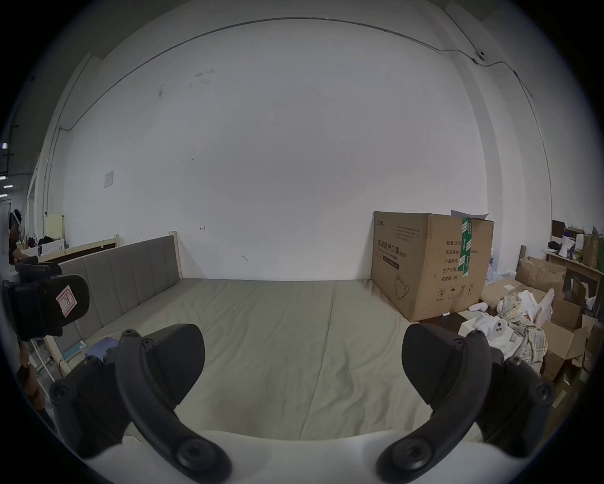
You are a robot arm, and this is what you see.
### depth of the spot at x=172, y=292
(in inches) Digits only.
37.5

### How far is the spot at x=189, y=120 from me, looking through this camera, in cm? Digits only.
106.0

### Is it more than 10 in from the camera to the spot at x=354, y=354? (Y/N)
Y

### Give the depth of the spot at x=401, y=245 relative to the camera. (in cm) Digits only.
82.6

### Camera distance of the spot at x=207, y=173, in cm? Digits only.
114.9

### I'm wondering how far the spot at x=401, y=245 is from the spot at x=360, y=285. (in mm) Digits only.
440

